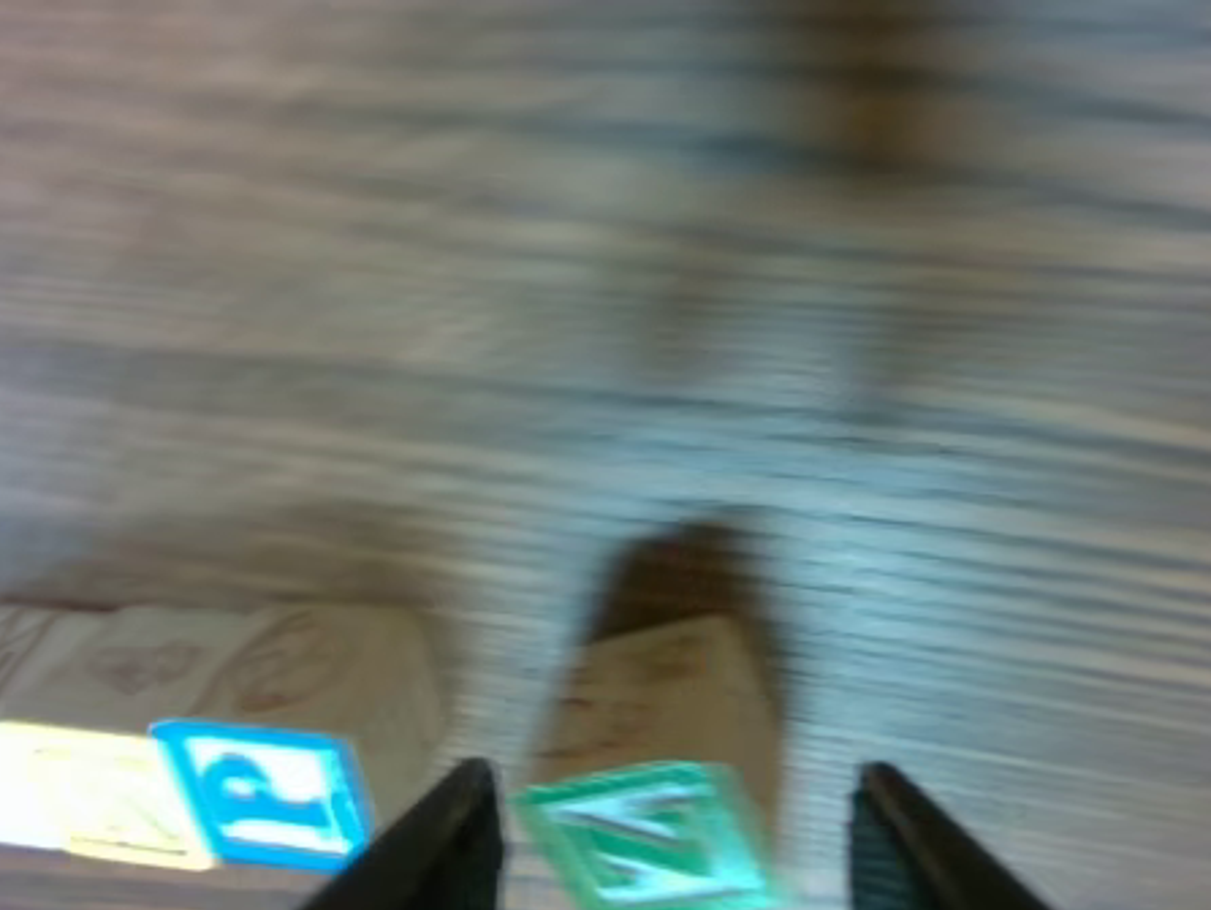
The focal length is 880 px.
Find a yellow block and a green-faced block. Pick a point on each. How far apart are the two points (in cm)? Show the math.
Yellow block: pixel (101, 775), depth ~ 13.1 cm
Green-faced block: pixel (644, 829), depth ~ 11.0 cm
Difference across the image ~ 8.2 cm
Depth difference = 13.1 - 11.0 = 2.1 cm
Distance = sqrt(difference across the image**2 + depth difference**2) = sqrt(8.2**2 + 2.1**2) = 8.5 cm
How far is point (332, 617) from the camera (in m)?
0.146
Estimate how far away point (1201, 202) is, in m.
0.095
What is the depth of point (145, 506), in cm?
14.4
